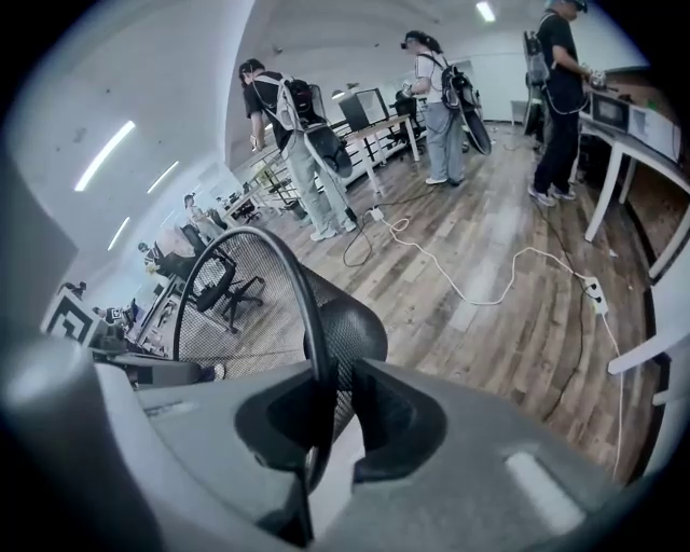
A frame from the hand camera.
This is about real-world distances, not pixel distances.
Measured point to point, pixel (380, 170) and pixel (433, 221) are 2.0 metres apart.
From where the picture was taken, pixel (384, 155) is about 2.8 metres away.
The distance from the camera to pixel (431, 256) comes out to 1.0 metres.
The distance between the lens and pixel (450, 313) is 0.8 metres.
